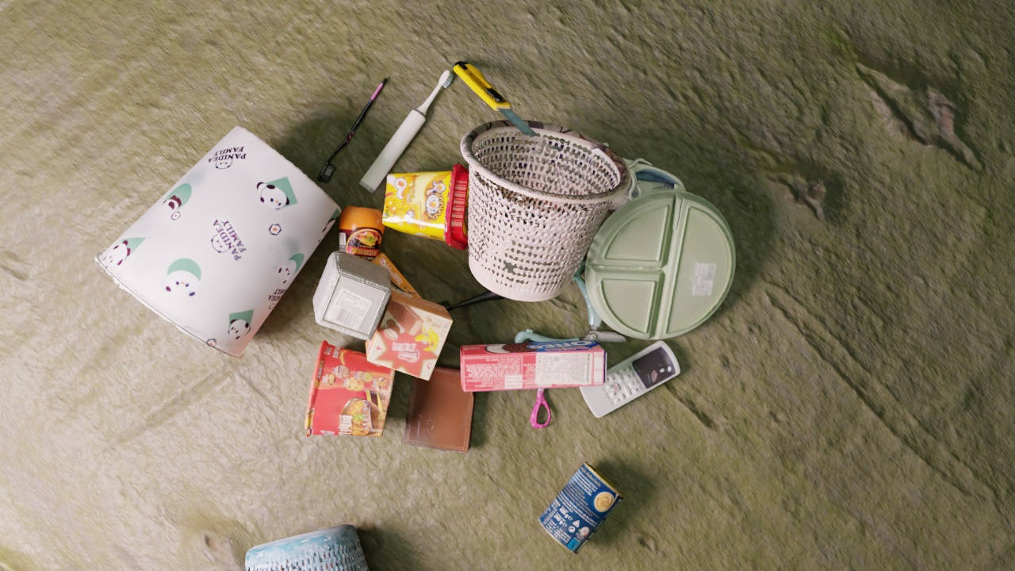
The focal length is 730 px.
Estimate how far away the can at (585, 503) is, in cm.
105.4
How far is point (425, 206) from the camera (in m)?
1.006
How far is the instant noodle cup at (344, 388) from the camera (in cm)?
103.8
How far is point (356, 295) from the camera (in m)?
0.935
